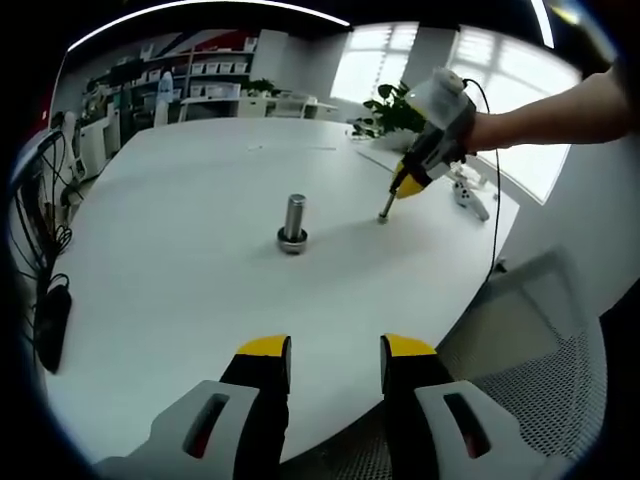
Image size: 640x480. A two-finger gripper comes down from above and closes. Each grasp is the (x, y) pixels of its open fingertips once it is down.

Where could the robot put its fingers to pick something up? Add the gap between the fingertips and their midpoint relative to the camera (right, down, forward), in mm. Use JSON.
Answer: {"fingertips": [[270, 216], [317, 227]], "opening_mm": 55, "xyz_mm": [-43, -24, 235]}

